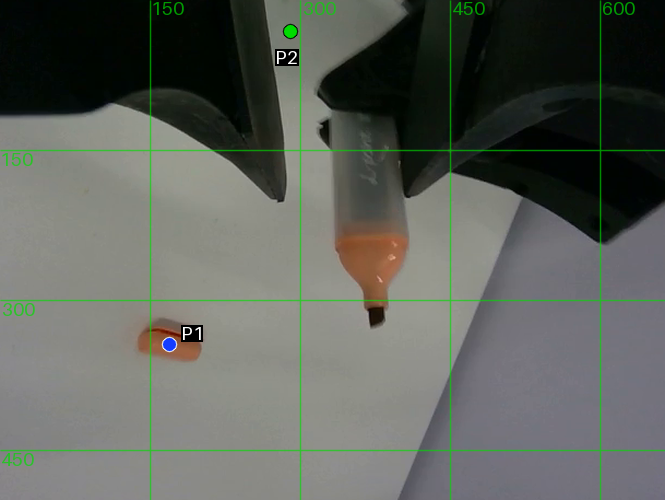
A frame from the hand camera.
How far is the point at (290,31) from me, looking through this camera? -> 317 millimeters.
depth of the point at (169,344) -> 302 millimeters.
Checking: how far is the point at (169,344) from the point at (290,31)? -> 245 millimeters.
